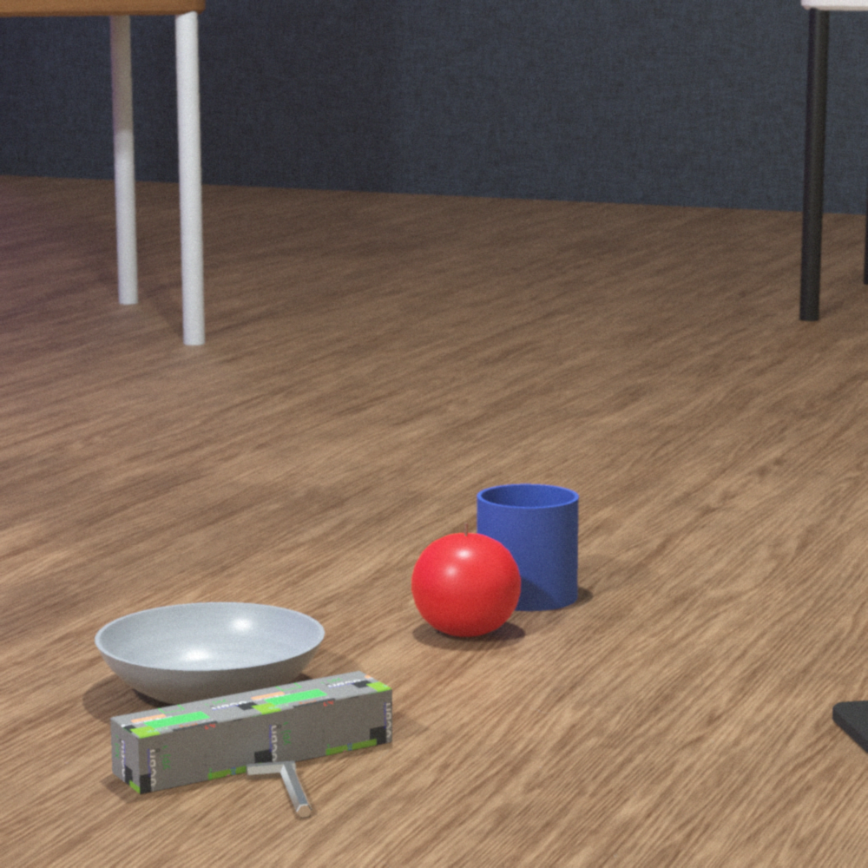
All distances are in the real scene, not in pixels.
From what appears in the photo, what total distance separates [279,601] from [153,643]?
0.194m

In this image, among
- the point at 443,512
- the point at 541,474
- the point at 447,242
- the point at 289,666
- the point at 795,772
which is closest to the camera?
the point at 795,772

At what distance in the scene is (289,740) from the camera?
56.07 inches

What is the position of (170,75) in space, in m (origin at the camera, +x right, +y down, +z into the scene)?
(-0.589, -0.803, 4.993)

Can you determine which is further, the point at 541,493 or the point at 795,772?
the point at 541,493

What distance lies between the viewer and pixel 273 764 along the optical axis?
4.602 feet

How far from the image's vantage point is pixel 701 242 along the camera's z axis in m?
3.992

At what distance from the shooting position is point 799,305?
3144 millimetres

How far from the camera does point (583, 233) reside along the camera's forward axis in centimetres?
411.8

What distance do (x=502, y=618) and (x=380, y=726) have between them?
0.238 meters

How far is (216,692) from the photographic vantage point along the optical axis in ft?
4.911

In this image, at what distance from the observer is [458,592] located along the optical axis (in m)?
1.653

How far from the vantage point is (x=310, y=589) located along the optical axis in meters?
1.818

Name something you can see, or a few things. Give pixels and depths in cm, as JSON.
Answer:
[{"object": "mug", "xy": [535, 539], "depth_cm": 174.5}, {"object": "bowl", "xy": [208, 648], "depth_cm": 162.0}]

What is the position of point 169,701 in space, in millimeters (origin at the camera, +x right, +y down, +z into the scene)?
(-180, 182, 1520)

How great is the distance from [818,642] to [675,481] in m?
0.527

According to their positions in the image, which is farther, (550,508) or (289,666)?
(550,508)

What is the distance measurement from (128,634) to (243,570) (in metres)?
0.286
